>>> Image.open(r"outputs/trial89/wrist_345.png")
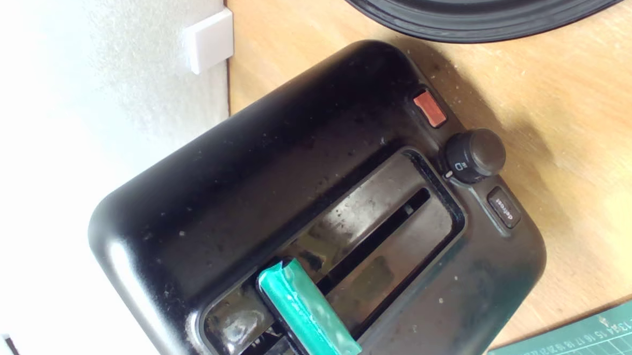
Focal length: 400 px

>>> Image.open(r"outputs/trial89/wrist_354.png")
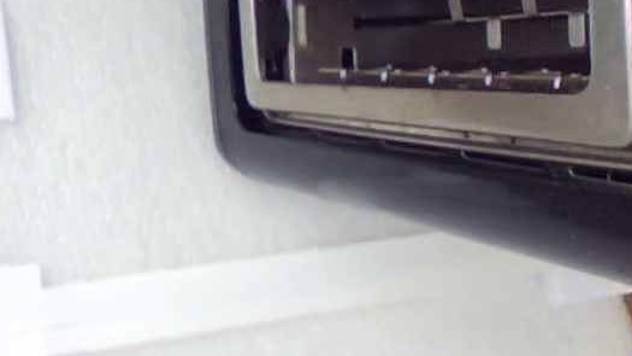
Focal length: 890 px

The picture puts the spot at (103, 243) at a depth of 0.47 m.
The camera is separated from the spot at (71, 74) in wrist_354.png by 0.47 m.
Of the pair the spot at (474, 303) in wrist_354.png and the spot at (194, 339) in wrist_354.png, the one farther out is the spot at (474, 303) in wrist_354.png.
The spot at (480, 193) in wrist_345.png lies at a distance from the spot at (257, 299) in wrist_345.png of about 0.14 m.
